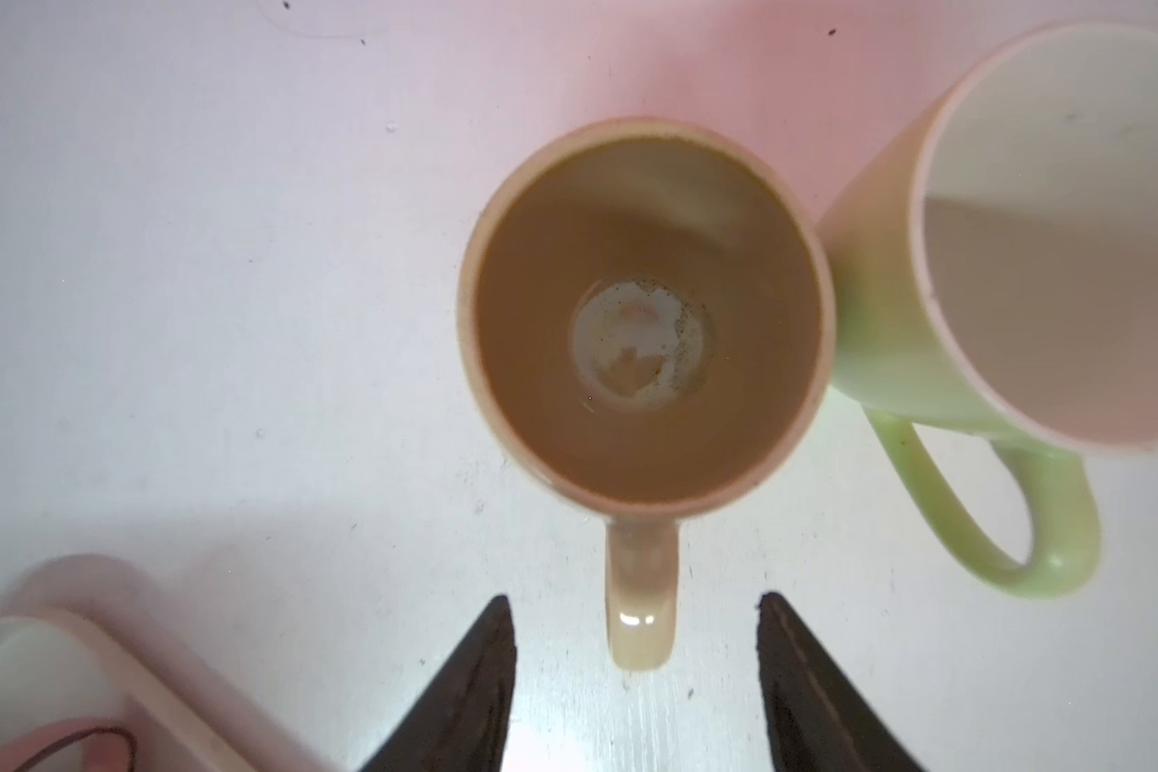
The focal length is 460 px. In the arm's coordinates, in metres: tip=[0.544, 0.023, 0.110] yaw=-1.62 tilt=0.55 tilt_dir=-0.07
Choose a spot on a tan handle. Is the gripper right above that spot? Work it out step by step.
Tan handle: at (640, 609)
Spot straight below the gripper: (621, 584)
Gap right in the picture ~ 0.004 m
Gap up in the picture ~ -0.006 m
Picture right, in the arm's axes = (cos(yaw), sin(yaw)) = (cos(-1.62), sin(-1.62)) = (-0.049, -0.999)
Picture up, in the arm's axes = (-sin(yaw), cos(yaw)) = (0.999, -0.049)
Move = gap right * picture right + gap up * picture up = 0.004 * (-0.049, -0.999) + (-0.006) * (0.999, -0.049) = (-0.006, -0.004) m
New position = tip + move = (0.544, 0.023) + (-0.006, -0.004) = (0.538, 0.019) m
Length of the move = sqrt((-0.006)**2 + (-0.004)**2) = 0.007 m
Lined up (within 0.02 m)? 0.007 < 0.02, so yes
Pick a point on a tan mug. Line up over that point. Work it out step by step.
Tan mug: at (644, 315)
Spot straight below the gripper: (621, 584)
Gap right in the picture ~ 0.009 m
Gap up in the picture ~ 0.073 m
Picture right, in the arm's axes = (cos(yaw), sin(yaw)) = (cos(-1.62), sin(-1.62)) = (-0.049, -0.999)
Picture up, in the arm's axes = (-sin(yaw), cos(yaw)) = (0.999, -0.049)
Move = gap right * picture right + gap up * picture up = 0.009 * (-0.049, -0.999) + 0.073 * (0.999, -0.049) = (0.072, -0.013) m
New position = tip + move = (0.544, 0.023) + (0.072, -0.013) = (0.616, 0.010) m
Length of the move = sqrt(0.072**2 + (-0.013)**2) = 0.073 m
Already lined up (within 0.02 m)? 0.073 >= 0.02, so no
